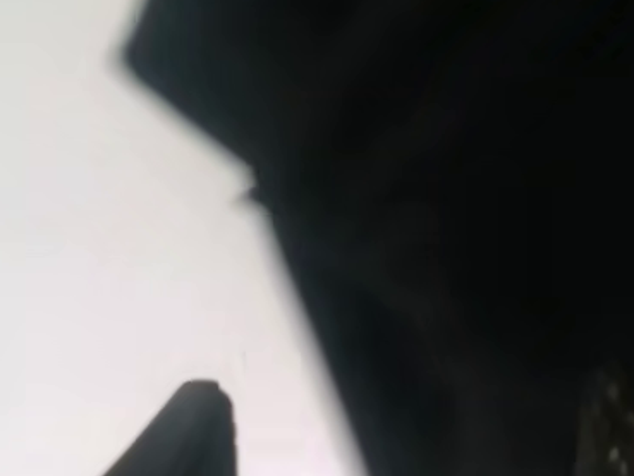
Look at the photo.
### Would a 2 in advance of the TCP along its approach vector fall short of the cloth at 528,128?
Yes

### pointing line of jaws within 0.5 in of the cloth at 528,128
No

